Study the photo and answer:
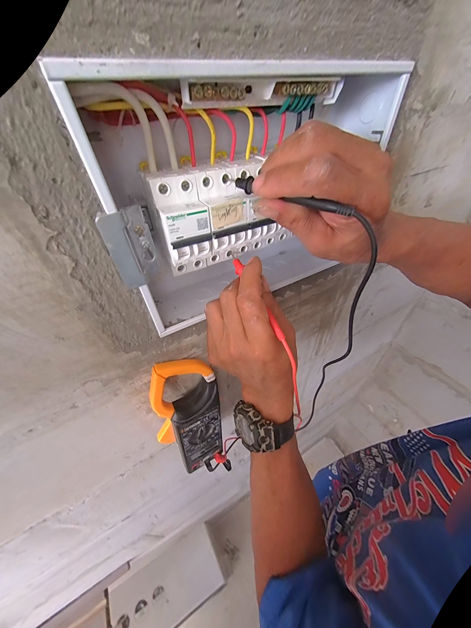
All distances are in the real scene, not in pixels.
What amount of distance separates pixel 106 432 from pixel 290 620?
26.6 centimetres

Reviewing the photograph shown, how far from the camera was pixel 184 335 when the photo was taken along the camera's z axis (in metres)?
0.25

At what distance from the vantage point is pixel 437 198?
1.201 ft

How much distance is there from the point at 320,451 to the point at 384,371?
86.4 cm

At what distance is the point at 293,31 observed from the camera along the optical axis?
0.14m

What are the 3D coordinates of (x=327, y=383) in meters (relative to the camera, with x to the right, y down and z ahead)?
(0.298, 0.225, 0.704)

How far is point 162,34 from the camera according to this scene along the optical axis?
116 mm

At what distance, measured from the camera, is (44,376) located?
0.19 m

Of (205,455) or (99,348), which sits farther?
(205,455)

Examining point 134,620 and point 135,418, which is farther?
point 134,620

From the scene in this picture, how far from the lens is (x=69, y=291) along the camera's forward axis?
0.535 feet

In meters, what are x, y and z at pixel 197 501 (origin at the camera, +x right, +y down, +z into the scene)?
(-0.133, 0.658, 0.768)

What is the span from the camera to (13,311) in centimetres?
15.2

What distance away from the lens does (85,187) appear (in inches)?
5.38

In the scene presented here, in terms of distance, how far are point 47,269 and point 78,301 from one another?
1.21 inches

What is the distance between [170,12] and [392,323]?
33.14 inches

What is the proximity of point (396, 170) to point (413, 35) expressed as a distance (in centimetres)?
11.5

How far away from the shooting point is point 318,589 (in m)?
0.21

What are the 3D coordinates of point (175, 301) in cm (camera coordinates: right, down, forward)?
(-7.4, -1.5, 27.2)

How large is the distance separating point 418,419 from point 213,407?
887 millimetres

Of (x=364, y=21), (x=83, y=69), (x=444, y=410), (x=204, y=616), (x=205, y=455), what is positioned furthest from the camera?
(x=204, y=616)

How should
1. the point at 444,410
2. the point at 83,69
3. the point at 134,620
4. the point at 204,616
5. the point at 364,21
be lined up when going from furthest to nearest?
the point at 204,616, the point at 134,620, the point at 444,410, the point at 364,21, the point at 83,69

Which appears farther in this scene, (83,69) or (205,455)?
(205,455)
